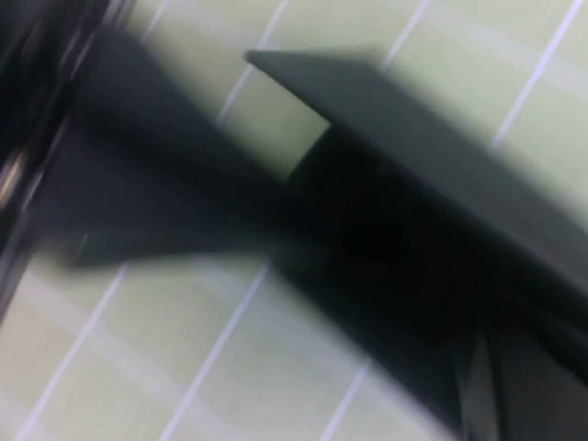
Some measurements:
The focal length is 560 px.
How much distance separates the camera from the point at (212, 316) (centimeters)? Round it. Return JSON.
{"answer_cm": 21}
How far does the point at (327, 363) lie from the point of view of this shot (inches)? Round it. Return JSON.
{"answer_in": 8}
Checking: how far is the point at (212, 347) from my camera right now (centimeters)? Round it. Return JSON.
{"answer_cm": 21}
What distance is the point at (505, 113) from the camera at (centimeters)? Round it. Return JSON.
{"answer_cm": 21}
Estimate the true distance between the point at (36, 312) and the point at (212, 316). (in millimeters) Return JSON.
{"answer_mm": 76}
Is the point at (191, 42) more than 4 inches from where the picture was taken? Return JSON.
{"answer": true}
